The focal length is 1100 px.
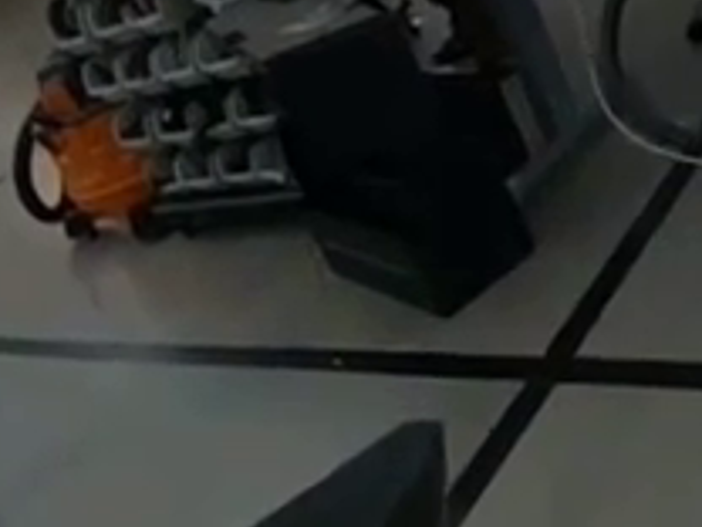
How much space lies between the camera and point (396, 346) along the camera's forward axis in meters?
2.325

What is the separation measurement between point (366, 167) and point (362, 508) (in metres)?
2.186

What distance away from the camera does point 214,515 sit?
7.002ft

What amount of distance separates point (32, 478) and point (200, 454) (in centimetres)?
47.0

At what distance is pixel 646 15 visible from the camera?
320.7 cm

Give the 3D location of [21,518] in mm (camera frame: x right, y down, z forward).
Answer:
(-683, 544, 2468)

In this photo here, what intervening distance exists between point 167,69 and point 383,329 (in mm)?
966

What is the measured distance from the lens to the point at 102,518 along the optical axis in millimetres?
2314

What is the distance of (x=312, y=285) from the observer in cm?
275.8

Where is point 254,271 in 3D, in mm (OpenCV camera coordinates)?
(-238, 24, 2971)

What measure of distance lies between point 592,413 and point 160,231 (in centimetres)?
196.5

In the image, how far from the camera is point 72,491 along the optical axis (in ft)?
8.084

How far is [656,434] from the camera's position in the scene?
1.719 metres

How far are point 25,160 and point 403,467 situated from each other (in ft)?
12.624

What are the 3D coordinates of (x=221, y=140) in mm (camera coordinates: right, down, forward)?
(-325, -321, 2990)

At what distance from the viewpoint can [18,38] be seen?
5601 mm

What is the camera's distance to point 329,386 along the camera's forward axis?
232.7cm

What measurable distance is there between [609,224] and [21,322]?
1.872 metres
